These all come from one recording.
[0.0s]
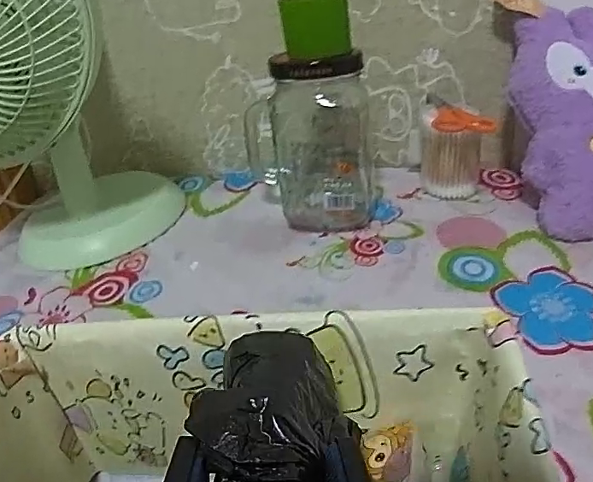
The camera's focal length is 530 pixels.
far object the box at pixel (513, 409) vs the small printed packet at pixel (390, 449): the small printed packet
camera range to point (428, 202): 18.0 in
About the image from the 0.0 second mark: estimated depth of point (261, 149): 21.6 in
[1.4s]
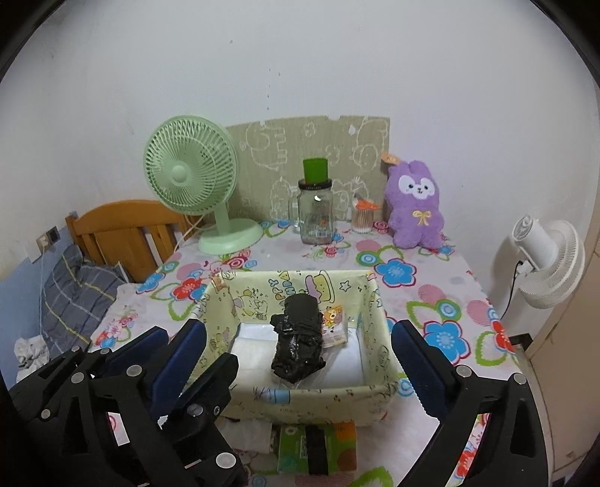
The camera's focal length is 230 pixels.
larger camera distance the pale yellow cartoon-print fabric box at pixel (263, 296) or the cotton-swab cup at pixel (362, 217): the cotton-swab cup
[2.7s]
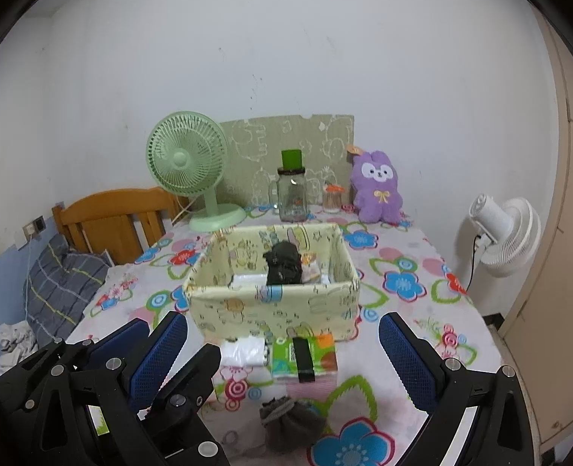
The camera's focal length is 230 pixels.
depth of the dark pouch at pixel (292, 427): 5.8 in
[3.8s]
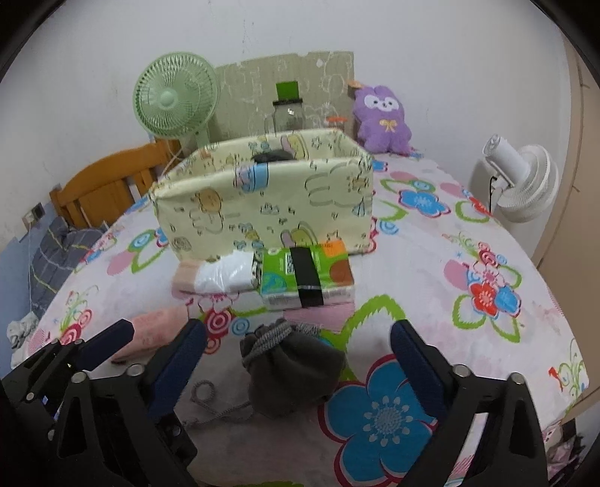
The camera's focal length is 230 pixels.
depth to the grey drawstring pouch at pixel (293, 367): 4.4 in
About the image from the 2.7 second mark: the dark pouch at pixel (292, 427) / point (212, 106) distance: 30.1 in
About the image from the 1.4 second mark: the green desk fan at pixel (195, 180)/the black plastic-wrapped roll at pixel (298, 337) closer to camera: the black plastic-wrapped roll
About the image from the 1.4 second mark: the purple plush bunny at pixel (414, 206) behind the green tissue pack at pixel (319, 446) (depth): 11.2 in
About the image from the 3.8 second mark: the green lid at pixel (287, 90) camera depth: 16.6 in
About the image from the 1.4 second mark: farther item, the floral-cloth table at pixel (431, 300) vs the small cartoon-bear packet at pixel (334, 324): the floral-cloth table
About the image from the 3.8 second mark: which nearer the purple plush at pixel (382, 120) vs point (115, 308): point (115, 308)
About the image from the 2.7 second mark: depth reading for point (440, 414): 1.5 in
